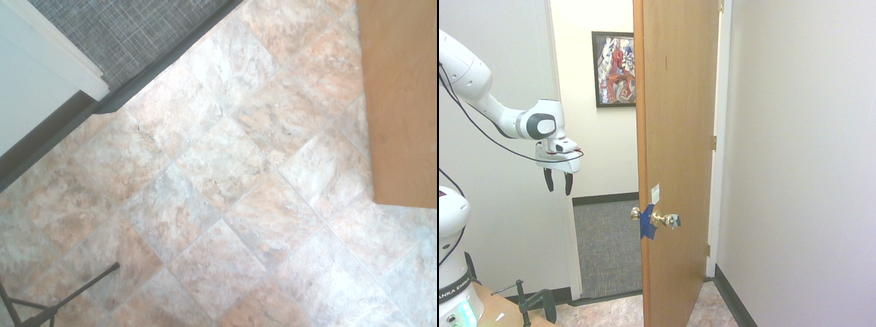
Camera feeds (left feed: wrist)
Prompt: Guess how far the grey carpet at pixel (129, 27) is from the lens.
1) 75 inches
2) 44 inches
Response: 2) 44 inches

Prompt: Guess how far the tiled floor at pixel (226, 198) is from the lens.
1) 14 inches
2) 25 inches
3) 43 inches
Response: 3) 43 inches

Prompt: Guess how far the point at (84, 80) is from the lens.
1) 19 inches
2) 39 inches
3) 79 inches
Response: 2) 39 inches

Prompt: Guess how far the point at (234, 162) is from the lens.
1) 143 inches
2) 259 inches
3) 44 inches
4) 79 inches
Response: 3) 44 inches

Prompt: Guess how far the point at (170, 245) is from the lens.
1) 43 inches
2) 67 inches
Response: 1) 43 inches

